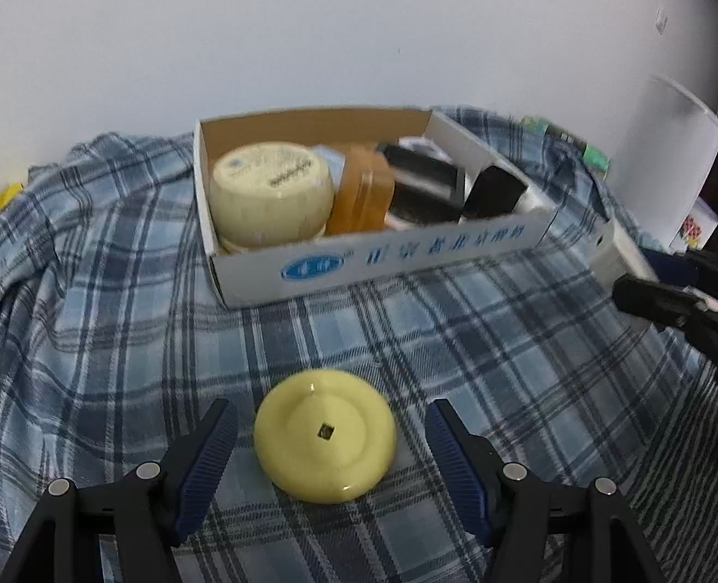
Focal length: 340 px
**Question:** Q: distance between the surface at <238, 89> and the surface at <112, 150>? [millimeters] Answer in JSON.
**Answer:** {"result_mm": 157}

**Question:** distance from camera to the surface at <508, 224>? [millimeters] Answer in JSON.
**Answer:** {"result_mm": 202}

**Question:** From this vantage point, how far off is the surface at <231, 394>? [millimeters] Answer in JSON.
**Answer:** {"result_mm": 136}

